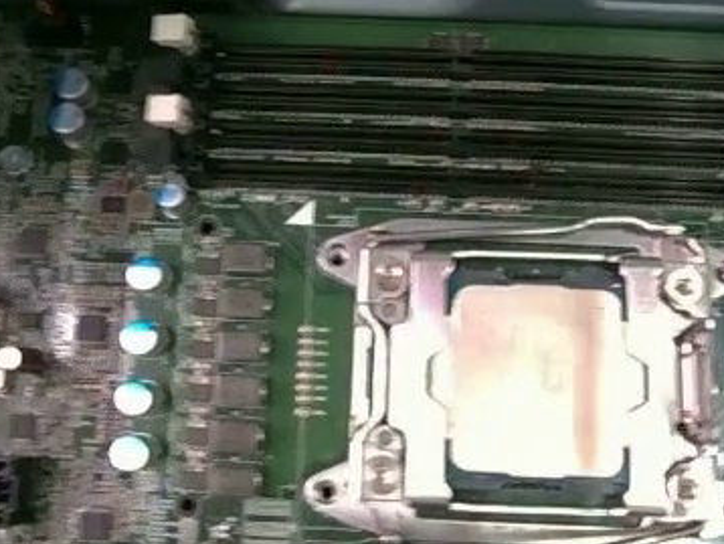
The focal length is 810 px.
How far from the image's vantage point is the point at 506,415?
0.596ft

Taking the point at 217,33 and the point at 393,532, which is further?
the point at 217,33

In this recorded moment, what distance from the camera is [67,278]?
0.635 ft

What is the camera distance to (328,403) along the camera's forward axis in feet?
0.619

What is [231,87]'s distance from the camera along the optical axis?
0.648ft

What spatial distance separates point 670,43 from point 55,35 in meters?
0.157

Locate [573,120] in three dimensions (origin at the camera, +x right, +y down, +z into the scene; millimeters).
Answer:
(52, -37, 200)

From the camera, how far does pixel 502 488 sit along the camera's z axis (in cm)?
18.3

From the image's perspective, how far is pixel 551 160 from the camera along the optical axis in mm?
199

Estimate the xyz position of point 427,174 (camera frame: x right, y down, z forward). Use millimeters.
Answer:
(16, -24, 196)

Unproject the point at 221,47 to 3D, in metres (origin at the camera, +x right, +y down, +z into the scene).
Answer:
(-0.035, -0.056, 0.199)

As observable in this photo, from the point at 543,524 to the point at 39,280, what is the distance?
0.132 metres

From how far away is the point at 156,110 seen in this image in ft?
0.597

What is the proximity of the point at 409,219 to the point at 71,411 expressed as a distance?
93 mm

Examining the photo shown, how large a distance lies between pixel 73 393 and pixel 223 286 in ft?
0.144

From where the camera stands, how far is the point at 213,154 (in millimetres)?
196

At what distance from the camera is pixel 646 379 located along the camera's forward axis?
0.606 ft

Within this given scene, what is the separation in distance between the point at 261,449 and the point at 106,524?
0.040 m

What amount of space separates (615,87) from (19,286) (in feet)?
0.509
